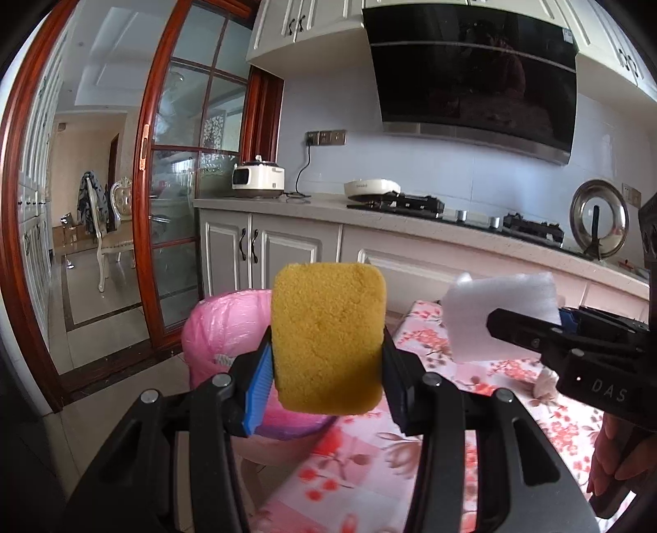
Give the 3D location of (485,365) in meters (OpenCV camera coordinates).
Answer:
(0.276, 0.167, 0.357)

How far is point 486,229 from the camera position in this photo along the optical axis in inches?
21.74

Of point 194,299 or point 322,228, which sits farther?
point 194,299

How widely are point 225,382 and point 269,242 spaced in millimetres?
848

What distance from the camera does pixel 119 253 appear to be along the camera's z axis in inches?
73.73

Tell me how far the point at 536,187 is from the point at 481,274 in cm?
71.8

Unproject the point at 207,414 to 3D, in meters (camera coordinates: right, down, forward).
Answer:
(-0.035, 0.042, 0.059)

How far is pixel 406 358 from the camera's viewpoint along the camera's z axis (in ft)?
0.295

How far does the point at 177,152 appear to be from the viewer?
104.0 centimetres

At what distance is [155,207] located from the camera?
40.20 inches

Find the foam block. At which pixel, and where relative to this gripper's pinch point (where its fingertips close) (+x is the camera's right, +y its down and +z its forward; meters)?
(469, 321), offset (0.092, -0.001, 0.013)

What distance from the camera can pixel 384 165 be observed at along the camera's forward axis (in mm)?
1166

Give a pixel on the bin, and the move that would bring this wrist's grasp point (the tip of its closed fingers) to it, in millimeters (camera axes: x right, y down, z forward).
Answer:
(221, 328), offset (-174, 62, 252)

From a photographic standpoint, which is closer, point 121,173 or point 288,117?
point 288,117

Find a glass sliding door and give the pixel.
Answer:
[185, 164]

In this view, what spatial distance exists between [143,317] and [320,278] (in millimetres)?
1915

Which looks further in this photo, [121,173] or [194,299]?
[121,173]

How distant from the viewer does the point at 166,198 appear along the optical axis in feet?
3.511

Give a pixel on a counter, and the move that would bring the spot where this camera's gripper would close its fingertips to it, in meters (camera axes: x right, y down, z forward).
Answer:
(312,204), offset (-0.046, -0.234, 0.629)

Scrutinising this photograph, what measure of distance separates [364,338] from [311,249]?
28.07 inches

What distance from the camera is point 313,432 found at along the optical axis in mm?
263

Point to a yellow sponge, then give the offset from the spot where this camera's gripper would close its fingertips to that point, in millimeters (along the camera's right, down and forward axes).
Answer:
(328, 336), offset (1, -8, -30)
